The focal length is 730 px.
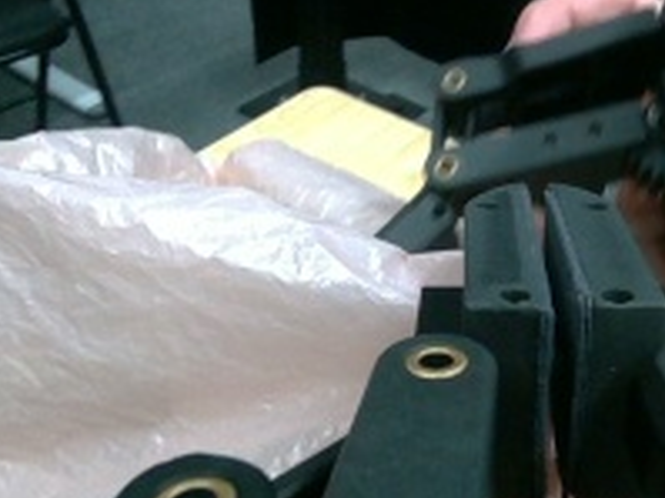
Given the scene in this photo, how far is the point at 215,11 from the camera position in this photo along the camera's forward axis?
235.1 cm

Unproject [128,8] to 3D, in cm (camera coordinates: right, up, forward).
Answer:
(-61.2, 74.4, 236.0)

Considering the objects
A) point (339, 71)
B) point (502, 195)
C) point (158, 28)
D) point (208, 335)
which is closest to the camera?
point (502, 195)

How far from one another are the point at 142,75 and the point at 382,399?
2.117 metres

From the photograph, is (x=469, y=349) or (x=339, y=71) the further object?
(x=339, y=71)

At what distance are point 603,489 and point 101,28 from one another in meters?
2.388

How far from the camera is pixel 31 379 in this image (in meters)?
0.146

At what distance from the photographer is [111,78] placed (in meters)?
2.048

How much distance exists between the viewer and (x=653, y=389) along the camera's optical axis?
0.226 ft

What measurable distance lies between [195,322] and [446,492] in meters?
0.085

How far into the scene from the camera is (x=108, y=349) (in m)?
0.141

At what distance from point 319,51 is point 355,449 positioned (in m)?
1.809

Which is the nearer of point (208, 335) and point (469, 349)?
point (469, 349)

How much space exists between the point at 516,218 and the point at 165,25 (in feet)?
7.655

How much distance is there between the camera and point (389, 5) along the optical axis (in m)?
1.688

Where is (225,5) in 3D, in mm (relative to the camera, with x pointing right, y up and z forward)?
(-328, 776, 2378)

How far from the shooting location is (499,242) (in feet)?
0.300

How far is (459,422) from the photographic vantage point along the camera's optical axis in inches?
2.52

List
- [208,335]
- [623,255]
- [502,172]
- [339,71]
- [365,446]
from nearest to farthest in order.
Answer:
[365,446] < [623,255] < [208,335] < [502,172] < [339,71]

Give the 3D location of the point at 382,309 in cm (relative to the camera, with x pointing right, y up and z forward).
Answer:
(0.9, -1.0, 12.5)

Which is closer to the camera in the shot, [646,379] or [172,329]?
[646,379]

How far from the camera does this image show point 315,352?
0.432 feet
